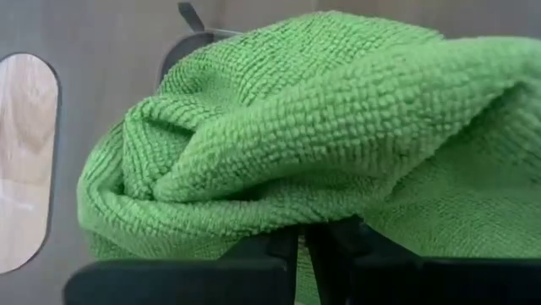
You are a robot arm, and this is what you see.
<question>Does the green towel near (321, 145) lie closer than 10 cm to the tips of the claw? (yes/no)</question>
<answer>Yes</answer>
